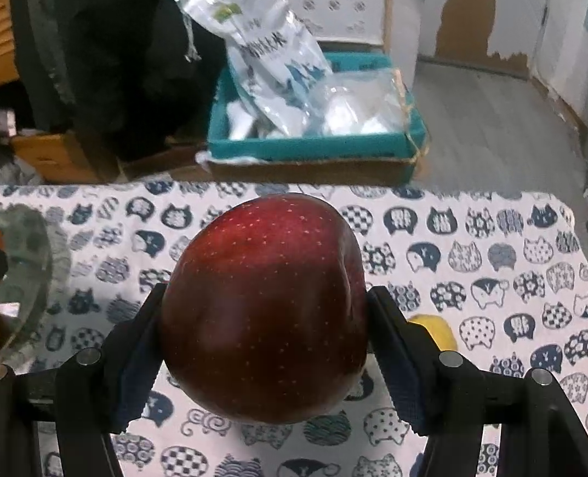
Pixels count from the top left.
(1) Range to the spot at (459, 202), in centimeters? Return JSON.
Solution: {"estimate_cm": 37.0}
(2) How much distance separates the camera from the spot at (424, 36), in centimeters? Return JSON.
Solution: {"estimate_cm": 131.1}
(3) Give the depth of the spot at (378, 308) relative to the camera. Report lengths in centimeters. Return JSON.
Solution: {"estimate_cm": 10.4}
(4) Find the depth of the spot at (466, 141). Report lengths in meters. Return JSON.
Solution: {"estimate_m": 1.054}
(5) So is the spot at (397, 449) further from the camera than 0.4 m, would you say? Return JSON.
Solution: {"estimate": false}
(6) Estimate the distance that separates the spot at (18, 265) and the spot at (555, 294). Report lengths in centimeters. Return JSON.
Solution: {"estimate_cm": 68.8}
